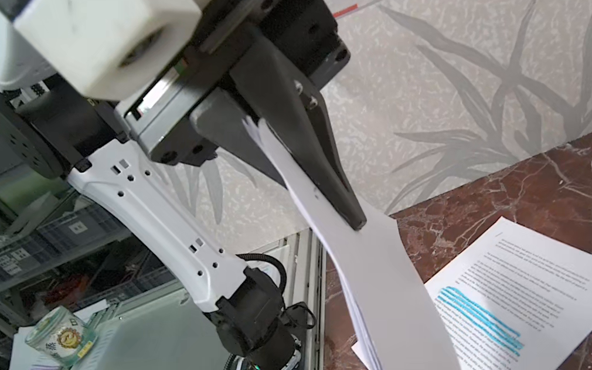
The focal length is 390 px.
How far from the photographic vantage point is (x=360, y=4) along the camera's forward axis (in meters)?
0.566

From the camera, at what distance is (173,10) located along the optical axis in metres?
0.117

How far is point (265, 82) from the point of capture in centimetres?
17.5

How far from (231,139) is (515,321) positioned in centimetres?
40.6

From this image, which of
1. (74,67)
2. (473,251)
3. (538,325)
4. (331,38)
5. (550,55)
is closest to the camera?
(74,67)

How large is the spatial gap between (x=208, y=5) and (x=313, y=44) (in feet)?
0.168

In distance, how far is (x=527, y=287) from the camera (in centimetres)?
44.4

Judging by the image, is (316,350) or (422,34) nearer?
(316,350)

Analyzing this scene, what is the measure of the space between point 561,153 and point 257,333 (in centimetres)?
56.5

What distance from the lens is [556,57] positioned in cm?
64.8

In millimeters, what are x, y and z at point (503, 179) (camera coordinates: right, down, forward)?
(361, -11, 642)

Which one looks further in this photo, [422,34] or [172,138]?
[422,34]

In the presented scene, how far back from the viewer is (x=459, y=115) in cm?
71.5

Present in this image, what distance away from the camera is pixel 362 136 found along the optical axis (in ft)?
2.478

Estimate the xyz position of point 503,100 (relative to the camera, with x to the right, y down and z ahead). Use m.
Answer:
(0.380, -0.145, 0.691)

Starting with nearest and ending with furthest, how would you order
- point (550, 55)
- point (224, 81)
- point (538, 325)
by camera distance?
1. point (224, 81)
2. point (538, 325)
3. point (550, 55)

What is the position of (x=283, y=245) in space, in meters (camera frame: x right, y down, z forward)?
(-0.021, 0.120, 0.839)

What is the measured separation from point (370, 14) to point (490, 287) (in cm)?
44.6

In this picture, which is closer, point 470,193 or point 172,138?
point 172,138

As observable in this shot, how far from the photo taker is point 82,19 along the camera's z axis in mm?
111

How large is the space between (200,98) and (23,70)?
0.286 m

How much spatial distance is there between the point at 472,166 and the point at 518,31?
0.231 meters

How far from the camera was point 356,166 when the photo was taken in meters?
0.783
